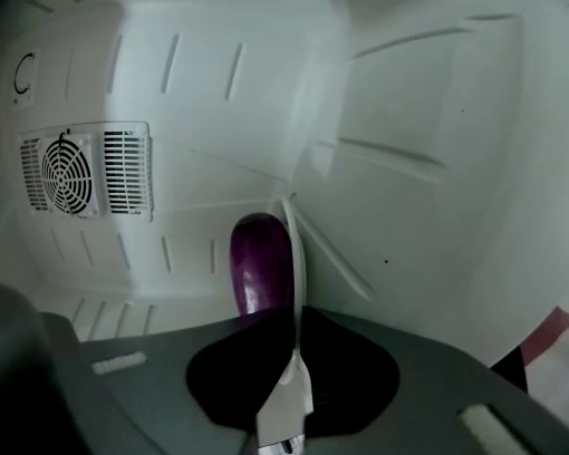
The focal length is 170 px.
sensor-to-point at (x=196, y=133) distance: 14cm.
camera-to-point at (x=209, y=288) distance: 23cm.
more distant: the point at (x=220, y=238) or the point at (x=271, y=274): The point at (x=220, y=238).
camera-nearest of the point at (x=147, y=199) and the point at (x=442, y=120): The point at (x=442, y=120).
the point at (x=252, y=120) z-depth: 15cm.
